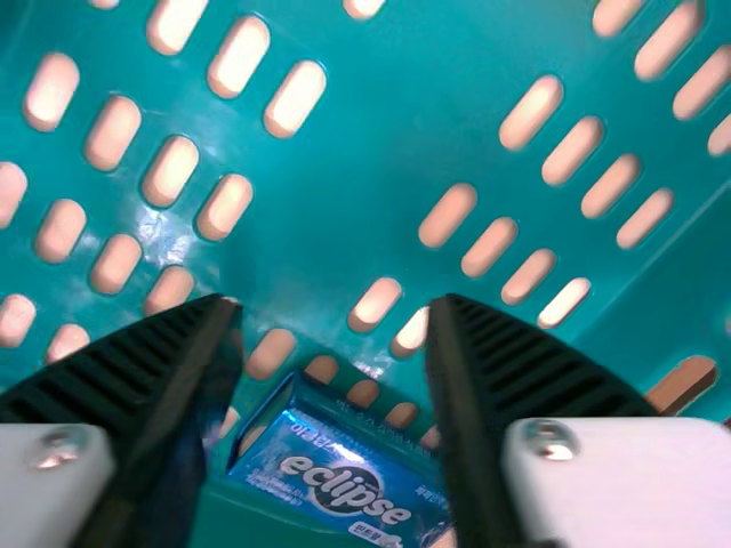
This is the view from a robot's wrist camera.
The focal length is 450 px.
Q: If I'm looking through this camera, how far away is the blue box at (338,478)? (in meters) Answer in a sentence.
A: Its depth is about 0.146m.
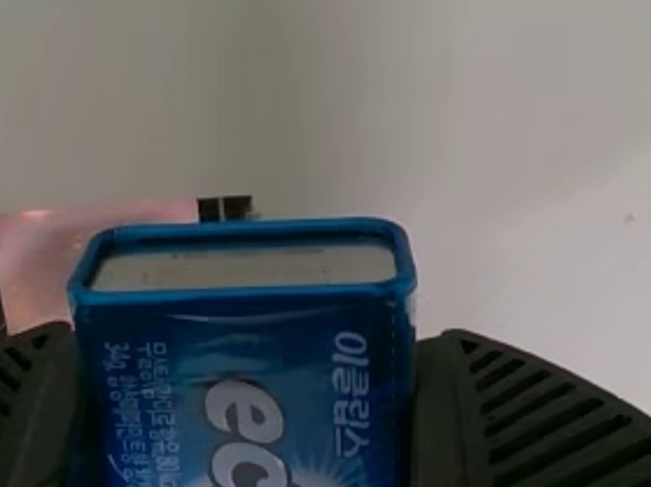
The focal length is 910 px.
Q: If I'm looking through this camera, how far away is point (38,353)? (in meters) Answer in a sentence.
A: Its depth is about 0.114m.
